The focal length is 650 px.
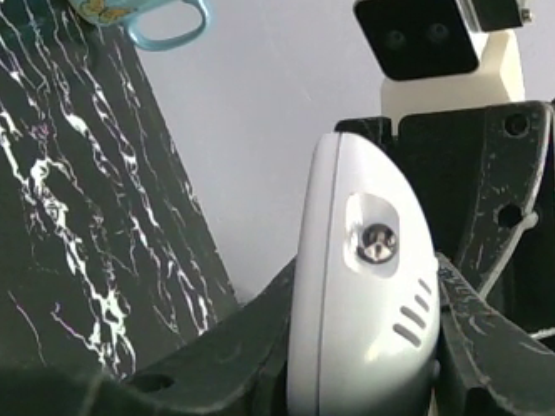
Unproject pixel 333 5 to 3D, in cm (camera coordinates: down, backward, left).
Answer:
(-23.0, -73.2, -6.4)

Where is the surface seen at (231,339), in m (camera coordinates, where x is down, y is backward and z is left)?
(0.018, -0.094, 0.006)

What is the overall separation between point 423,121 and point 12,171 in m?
0.315

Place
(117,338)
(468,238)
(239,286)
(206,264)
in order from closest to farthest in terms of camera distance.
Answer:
(468,238)
(117,338)
(206,264)
(239,286)

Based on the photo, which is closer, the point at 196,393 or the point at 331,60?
the point at 196,393

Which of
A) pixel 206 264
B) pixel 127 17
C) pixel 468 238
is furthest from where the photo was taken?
pixel 206 264

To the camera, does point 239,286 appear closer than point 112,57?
No

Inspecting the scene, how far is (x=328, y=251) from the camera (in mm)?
84

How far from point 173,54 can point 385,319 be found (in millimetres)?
728

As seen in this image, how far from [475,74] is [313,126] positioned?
53.0 cm

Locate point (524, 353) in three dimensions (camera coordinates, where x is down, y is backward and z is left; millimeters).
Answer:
(19, -83, -33)

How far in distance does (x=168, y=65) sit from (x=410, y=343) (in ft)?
2.349

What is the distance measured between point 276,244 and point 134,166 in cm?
24.0

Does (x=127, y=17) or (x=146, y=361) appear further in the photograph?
(x=127, y=17)

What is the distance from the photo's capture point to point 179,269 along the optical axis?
0.652 m

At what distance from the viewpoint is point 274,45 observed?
2.475 ft

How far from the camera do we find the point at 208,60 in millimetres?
772

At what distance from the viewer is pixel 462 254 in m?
0.195

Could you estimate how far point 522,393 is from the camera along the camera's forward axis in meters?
0.068

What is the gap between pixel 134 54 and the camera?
70.7 centimetres

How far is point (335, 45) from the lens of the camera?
0.742 meters

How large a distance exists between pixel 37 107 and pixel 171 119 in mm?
257

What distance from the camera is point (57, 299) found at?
46.2 cm
